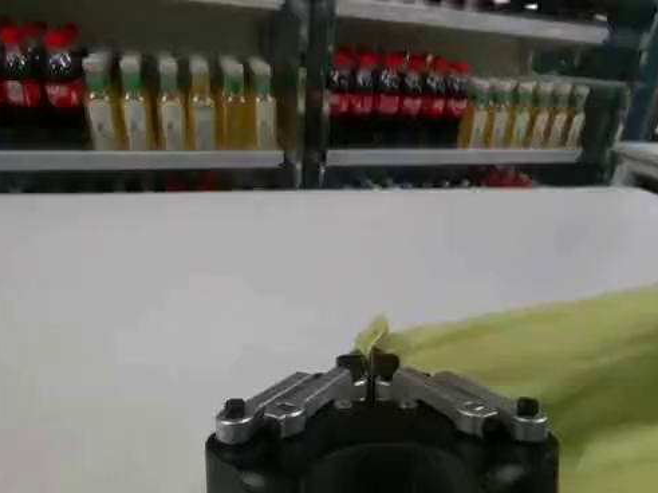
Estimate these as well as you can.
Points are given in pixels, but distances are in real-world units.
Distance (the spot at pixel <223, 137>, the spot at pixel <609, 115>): 1.15 m
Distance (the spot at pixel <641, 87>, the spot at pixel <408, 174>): 1.59 m
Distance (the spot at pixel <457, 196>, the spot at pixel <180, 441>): 0.55 m
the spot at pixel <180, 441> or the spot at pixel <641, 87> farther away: the spot at pixel <641, 87>
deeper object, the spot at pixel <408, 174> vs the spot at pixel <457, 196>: the spot at pixel <408, 174>
